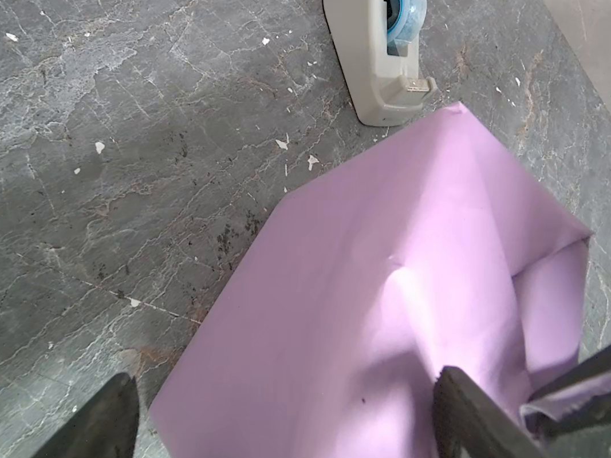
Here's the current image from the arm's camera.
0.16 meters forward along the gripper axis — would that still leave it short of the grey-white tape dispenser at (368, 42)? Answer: Yes
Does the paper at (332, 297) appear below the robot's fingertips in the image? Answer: No.
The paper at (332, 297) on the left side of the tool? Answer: No
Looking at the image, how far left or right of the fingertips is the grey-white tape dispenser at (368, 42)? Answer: Roughly 0.065 meters to the right for the grey-white tape dispenser at (368, 42).
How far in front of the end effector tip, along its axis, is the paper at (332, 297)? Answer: That'd be 0.021 meters.
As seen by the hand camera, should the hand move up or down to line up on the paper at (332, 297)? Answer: Needs to go up.
